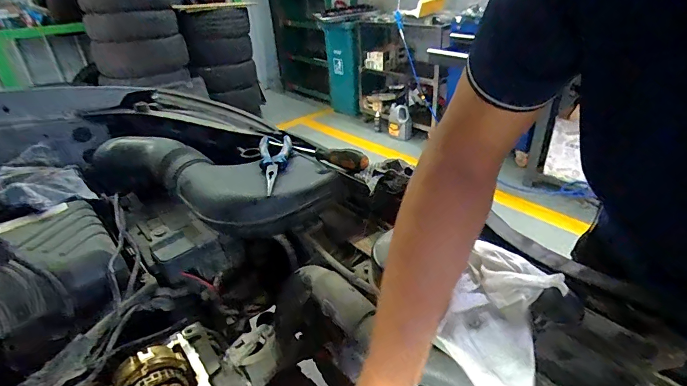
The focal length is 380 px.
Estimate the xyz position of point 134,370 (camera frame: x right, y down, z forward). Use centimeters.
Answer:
(-25.7, 21.8, 46.9)

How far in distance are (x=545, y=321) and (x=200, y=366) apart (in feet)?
1.366

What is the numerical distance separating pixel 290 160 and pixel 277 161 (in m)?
0.029

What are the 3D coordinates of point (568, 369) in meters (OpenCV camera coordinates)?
(0.194, 0.152, 0.330)

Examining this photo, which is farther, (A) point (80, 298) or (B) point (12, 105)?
(B) point (12, 105)

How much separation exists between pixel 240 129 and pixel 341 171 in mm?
328

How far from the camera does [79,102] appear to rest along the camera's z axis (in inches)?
32.36

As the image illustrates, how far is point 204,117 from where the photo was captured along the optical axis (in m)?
0.842

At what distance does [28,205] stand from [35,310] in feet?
0.724

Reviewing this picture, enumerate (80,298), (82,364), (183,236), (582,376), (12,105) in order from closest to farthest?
(582,376) < (82,364) < (80,298) < (183,236) < (12,105)

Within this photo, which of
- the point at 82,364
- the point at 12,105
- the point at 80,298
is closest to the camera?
the point at 82,364

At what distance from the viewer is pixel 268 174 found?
617mm

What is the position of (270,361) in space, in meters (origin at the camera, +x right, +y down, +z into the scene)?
(-0.107, 0.250, 0.566)

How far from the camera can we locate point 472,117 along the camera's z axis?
37.0 cm

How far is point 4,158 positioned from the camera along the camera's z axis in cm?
75.2

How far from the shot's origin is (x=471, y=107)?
0.371m

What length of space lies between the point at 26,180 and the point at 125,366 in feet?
1.364

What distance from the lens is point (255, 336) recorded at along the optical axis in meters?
0.508

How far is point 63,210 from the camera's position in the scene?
0.659m

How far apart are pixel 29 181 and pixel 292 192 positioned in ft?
1.535

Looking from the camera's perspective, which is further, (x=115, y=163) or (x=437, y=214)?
(x=115, y=163)

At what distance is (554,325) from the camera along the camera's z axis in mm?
351

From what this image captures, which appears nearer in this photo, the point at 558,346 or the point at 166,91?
the point at 558,346
